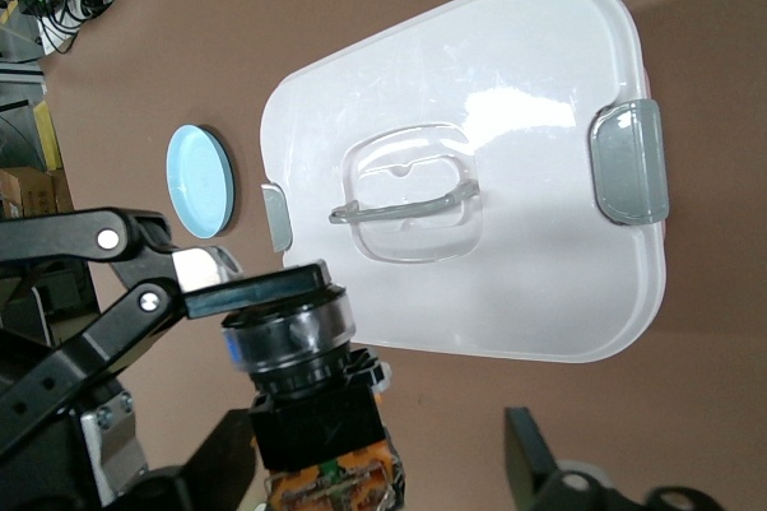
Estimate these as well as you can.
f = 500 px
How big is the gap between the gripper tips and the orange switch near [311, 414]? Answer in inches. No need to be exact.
2 in
